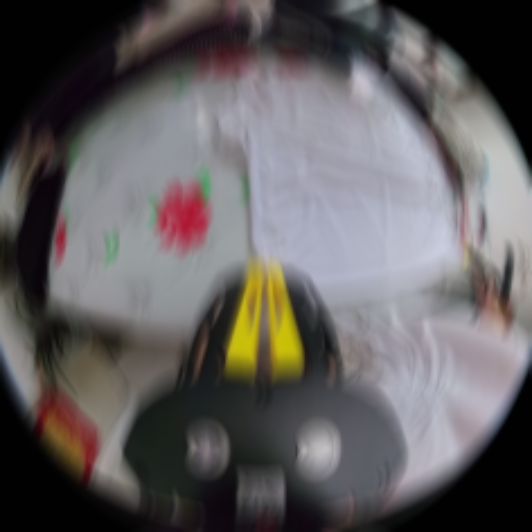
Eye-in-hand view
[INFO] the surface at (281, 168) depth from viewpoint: 18.3 cm
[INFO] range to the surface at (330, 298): 21.9 cm
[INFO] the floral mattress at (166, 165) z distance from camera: 16.5 cm
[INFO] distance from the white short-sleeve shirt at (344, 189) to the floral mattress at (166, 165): 26.3 cm
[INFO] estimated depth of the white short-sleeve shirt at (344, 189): 20.1 cm
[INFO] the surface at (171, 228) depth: 17.7 cm
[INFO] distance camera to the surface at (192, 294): 18.8 cm
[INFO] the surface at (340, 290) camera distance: 21.6 cm
